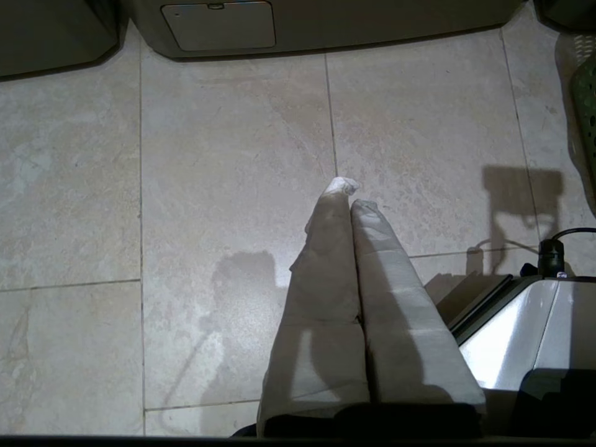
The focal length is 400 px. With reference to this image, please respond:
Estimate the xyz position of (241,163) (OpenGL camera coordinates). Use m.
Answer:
(-0.101, 0.107, -0.724)

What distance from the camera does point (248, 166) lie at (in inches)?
28.48

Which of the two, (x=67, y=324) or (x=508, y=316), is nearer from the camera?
(x=508, y=316)

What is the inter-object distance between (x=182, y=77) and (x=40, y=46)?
224 mm

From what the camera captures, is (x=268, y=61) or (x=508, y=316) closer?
(x=508, y=316)

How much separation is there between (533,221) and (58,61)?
2.888ft

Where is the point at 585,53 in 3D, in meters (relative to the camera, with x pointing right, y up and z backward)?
(0.551, 0.327, -0.752)

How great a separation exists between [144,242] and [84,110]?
0.273 m

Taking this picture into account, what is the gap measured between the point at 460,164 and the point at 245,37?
1.428 ft

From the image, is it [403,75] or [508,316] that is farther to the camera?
[403,75]

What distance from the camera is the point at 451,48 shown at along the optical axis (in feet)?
2.496

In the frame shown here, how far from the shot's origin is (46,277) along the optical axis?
0.688 m

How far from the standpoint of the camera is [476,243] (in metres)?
0.690

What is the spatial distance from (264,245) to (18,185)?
44.5 centimetres

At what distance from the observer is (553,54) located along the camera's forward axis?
2.476 feet

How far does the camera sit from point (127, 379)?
2.150 ft

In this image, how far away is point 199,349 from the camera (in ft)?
2.179

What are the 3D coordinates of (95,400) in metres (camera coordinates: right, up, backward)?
(-0.325, -0.283, -0.650)

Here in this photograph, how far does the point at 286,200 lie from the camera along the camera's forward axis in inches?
27.99

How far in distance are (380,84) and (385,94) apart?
2.1 centimetres

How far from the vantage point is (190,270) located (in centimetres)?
68.8
